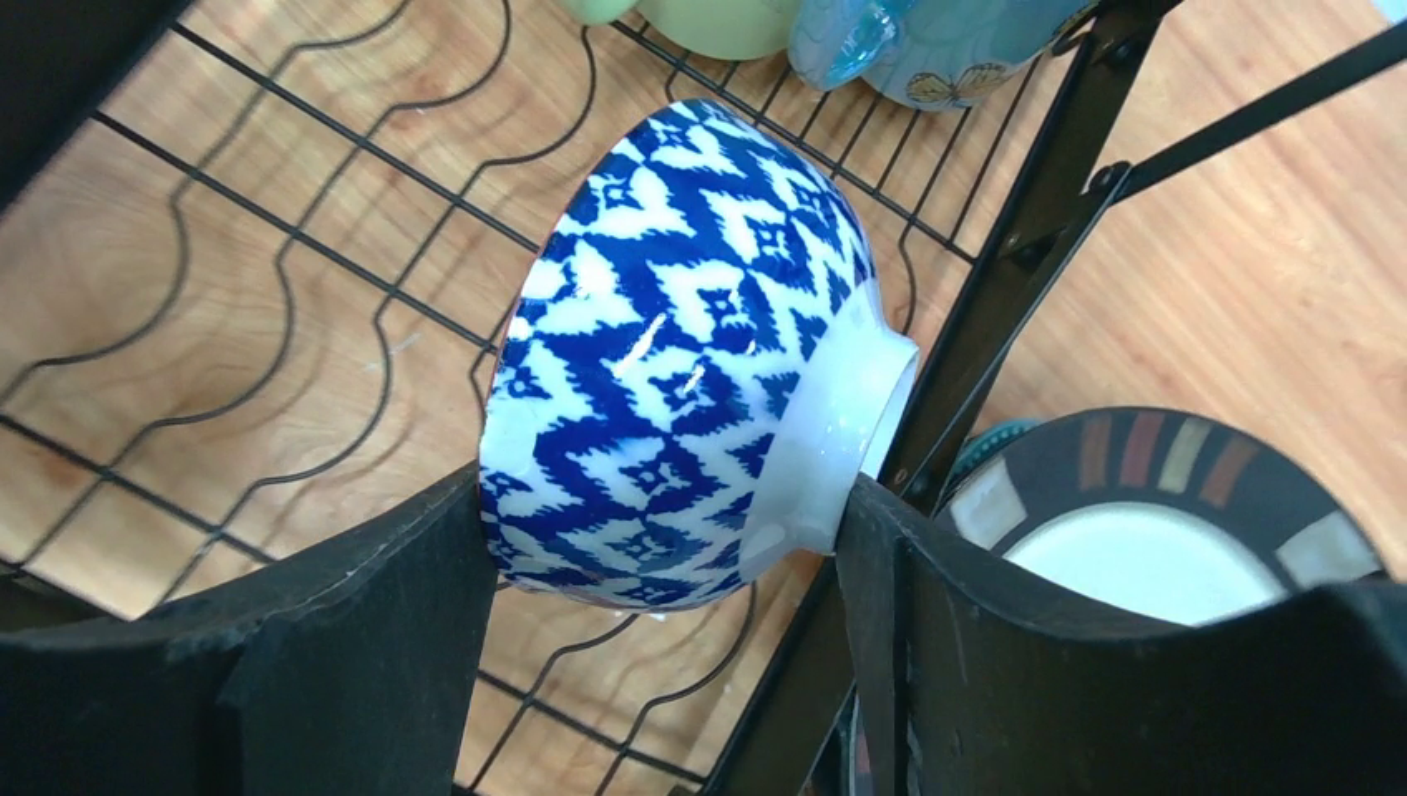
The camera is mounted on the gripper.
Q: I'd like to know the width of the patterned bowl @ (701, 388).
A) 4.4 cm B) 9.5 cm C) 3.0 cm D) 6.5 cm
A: D
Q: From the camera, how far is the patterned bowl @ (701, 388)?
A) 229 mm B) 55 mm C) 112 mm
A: C
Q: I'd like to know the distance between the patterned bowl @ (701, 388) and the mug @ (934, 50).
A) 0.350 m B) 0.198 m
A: B
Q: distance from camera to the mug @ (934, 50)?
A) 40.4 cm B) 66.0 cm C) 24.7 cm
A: C
